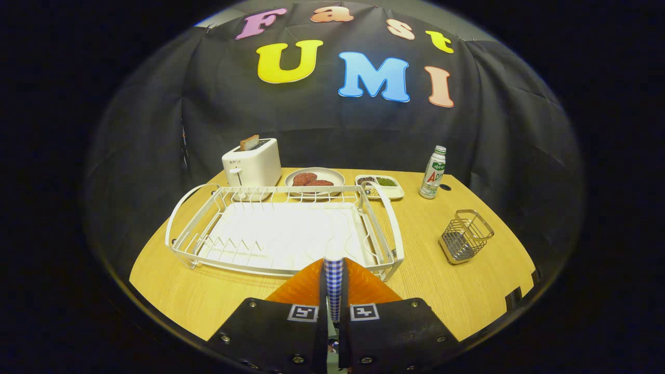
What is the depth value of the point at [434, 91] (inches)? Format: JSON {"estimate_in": 25.1}
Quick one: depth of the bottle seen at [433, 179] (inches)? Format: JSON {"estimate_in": 18.9}
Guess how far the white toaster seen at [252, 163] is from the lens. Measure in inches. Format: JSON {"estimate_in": 15.7}
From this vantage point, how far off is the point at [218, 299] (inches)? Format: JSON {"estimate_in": 7.2}
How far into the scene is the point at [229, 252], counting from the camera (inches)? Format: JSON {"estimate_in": 11.5}
